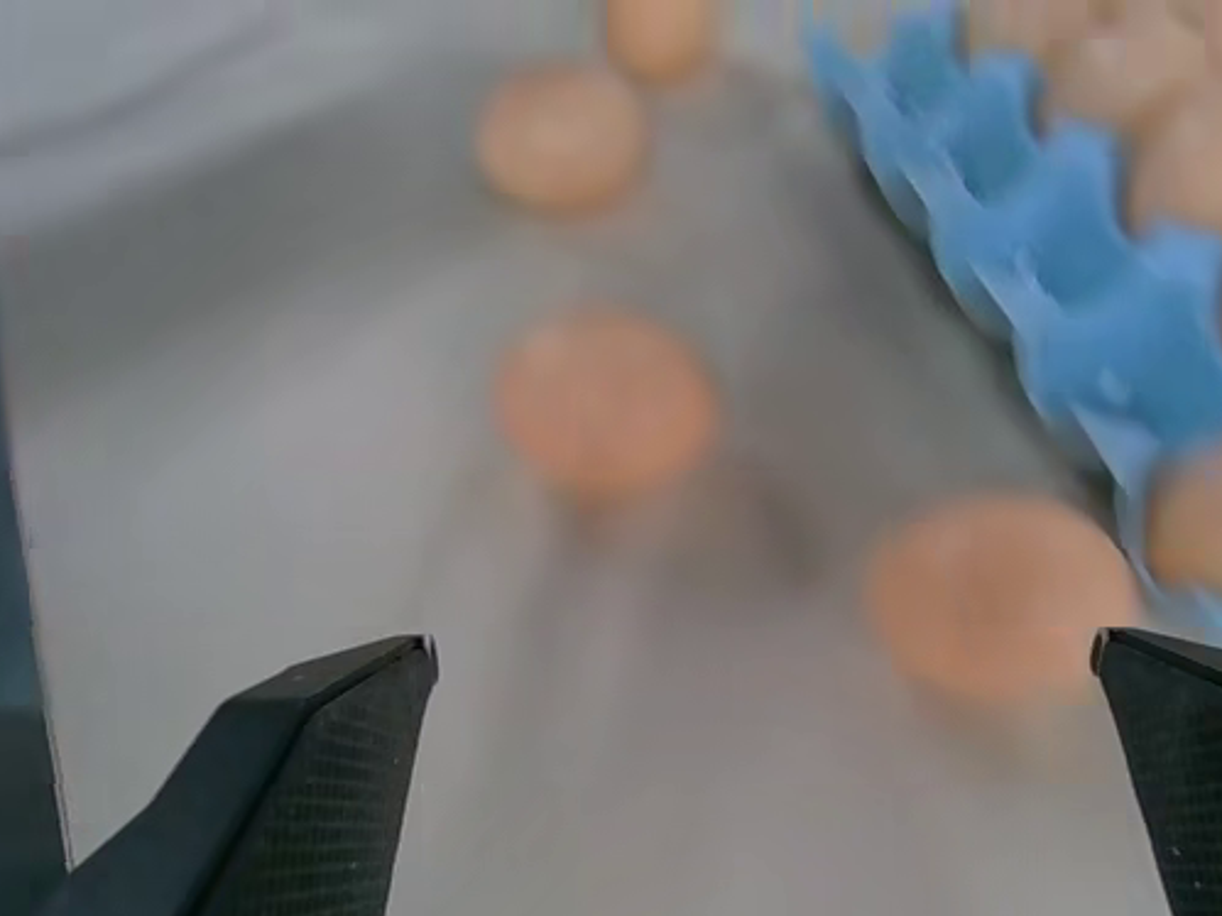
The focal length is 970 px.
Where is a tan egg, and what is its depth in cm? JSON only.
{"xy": [606, 405], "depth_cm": 20.8}
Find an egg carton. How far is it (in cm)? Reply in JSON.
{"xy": [1108, 312], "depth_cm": 23.6}
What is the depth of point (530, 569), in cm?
21.7
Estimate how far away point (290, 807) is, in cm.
6.7
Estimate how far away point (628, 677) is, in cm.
20.2
